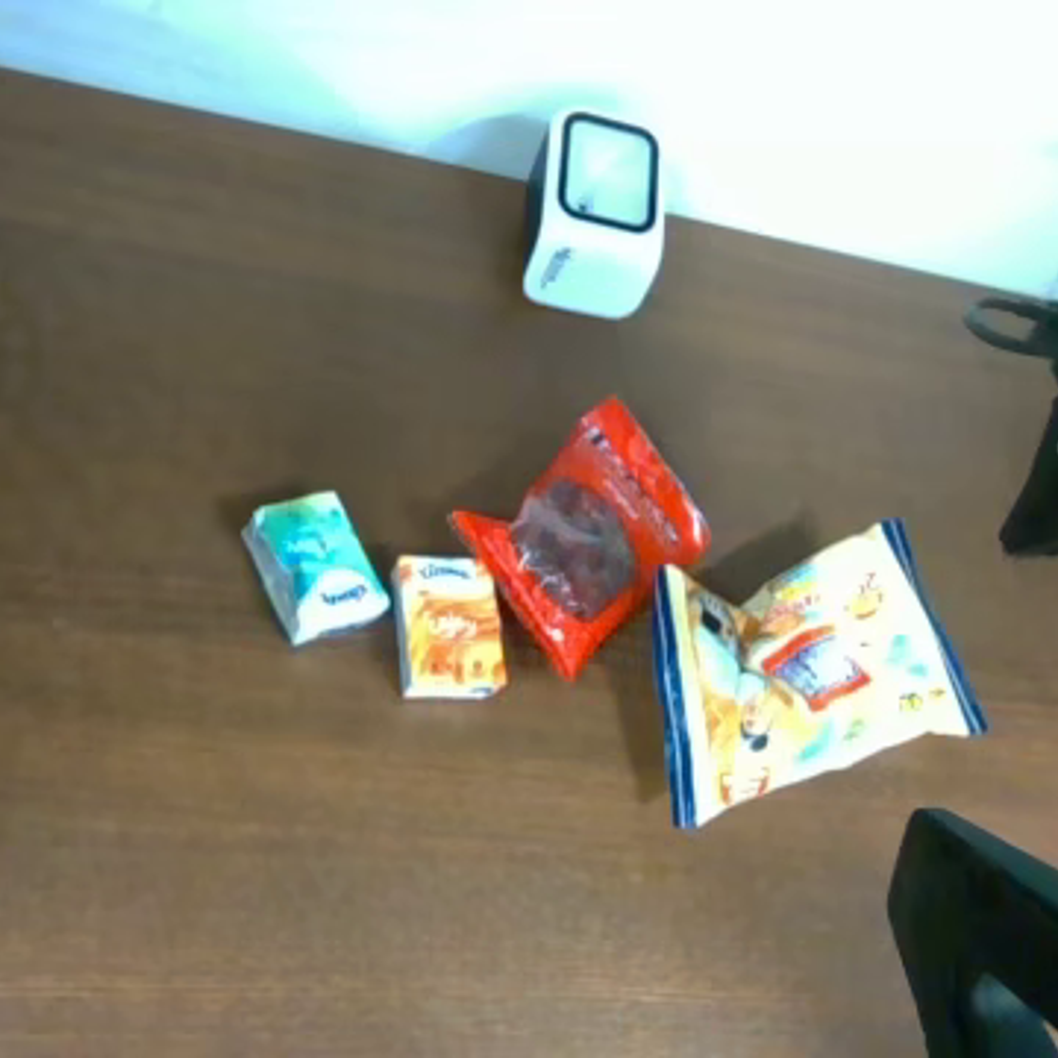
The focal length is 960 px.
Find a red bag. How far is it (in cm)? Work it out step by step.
Position in the image: (609, 524)
Opposite edges: (544, 476), (642, 605)
Span in the image = √((642 − 544)² + (605 − 476)²) = 162 px
Physical span ≈ 9.8 cm
Distance = focal length × physical span ÷ span in the image = 960 × 9.8 ÷ 162 = 58.1 cm
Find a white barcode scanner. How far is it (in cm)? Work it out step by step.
Position in the image: (595, 204)
Opposite edges: (591, 312), (599, 116)
Span in the image = √((599 − 591)² + (312 − 116)²) = 196 px
Physical span ≈ 13.6 cm
Distance = focal length × physical span ÷ span in the image = 960 × 13.6 ÷ 196 = 66.6 cm
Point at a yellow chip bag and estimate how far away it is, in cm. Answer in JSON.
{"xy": [812, 674], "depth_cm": 52.9}
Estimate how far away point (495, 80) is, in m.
0.689
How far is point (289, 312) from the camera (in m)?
0.619
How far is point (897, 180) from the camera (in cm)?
76.2
